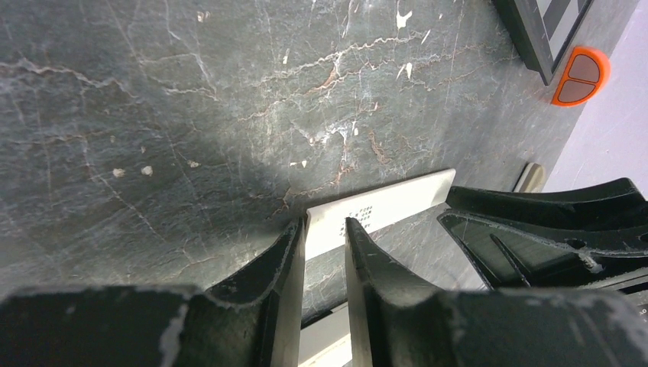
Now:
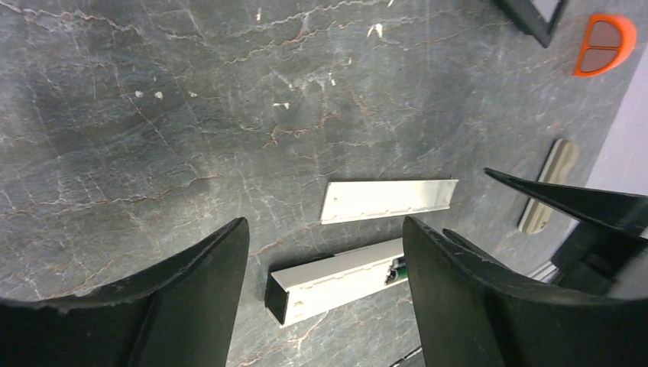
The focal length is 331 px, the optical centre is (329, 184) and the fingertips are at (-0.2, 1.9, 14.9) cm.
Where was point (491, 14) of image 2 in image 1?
[505, 49]
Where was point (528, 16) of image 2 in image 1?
[542, 55]
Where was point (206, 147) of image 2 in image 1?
[205, 225]
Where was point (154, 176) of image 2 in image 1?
[134, 272]
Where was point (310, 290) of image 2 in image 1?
[314, 364]
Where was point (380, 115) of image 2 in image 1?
[395, 161]
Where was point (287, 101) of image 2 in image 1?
[305, 158]
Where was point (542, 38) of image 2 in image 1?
[546, 76]
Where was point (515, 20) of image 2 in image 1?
[522, 54]
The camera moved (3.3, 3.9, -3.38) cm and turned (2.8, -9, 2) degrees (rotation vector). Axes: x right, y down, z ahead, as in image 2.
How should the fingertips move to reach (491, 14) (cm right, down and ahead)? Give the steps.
In image 1: (505, 49)
Lens distortion: small
Corrected for the turn = (505, 49) rotated by (-2.8, 9, -2) degrees = (569, 47)
Shift in x = 569 − 491 = 78 px
Pixels from centre = 569 − 329 = 240 px
Depth = (focal length × move right − pixels from centre × move ahead) ÷ shift = (331 × 3.3 − 240 × (-3.38)) ÷ 78 = (1092.3 − (-811.2)) ÷ 78 = 1903.5 ÷ 78 = 24.4 cm
Right of the camera ≈ 12.1 cm
Down from the camera ≈ -12.6 cm
Offset = (right, down, depth) − fingertips = (12.1, -12.6, 24.4) − (-0.2, 1.9, 14.9) = (12.3, -14.5, 9.5) cm
Between the fingers? no
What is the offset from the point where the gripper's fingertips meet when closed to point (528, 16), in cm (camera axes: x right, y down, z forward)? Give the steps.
In image 1: (542, 55)
Lens distortion: small
Corrected for the turn = (542, 55) rotated by (-2.8, 9, -2) degrees = (614, 50)
Shift in x = 614 − 528 = 86 px
Pixels from centre = 614 − 329 = 285 px
Depth = (focal length × move right − pixels from centre × move ahead) ÷ shift = (331 × 3.3 − 285 × (-3.38)) ÷ 86 = (1092.3 − (-963.3)) ÷ 86 = 2055.6 ÷ 86 = 23.9 cm
Right of the camera ≈ 14.6 cm
Down from the camera ≈ -12.3 cm
Offset = (right, down, depth) − fingertips = (14.6, -12.3, 23.9) − (-0.2, 1.9, 14.9) = (14.8, -14.2, 9.0) cm
Between the fingers? no
